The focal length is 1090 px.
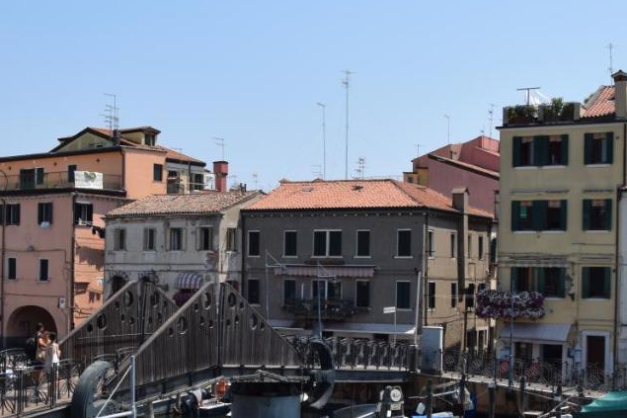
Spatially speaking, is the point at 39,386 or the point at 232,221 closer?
the point at 39,386

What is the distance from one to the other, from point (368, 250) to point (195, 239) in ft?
31.1

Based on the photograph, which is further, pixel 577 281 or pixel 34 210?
pixel 34 210

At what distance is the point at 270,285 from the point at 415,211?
27.8 ft

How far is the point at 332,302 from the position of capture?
2033 inches

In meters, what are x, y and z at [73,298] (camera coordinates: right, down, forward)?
(-13.22, 4.94, 59.10)

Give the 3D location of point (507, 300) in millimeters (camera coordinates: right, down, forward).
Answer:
(8349, 3986, 47177)

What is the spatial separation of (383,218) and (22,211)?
2239cm

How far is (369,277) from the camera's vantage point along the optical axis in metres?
51.3

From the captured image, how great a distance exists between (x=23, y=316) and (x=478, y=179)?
2739 cm

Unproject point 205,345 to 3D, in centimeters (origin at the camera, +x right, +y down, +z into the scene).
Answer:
(-379, 480, 3790)

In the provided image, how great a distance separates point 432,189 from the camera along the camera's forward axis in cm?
6160

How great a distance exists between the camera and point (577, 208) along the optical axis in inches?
1846

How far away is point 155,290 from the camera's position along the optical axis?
39136mm

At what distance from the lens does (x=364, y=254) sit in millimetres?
51735

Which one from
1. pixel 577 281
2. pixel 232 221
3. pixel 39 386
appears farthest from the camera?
pixel 232 221

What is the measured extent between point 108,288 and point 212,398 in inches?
509

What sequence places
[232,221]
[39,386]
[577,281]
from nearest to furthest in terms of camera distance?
[39,386] → [577,281] → [232,221]

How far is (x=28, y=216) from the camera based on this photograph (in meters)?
61.1

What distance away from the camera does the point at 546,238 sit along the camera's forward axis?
47.5 metres

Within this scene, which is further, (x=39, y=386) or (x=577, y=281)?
(x=577, y=281)

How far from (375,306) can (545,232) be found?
877 centimetres

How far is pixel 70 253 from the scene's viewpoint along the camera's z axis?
2330 inches
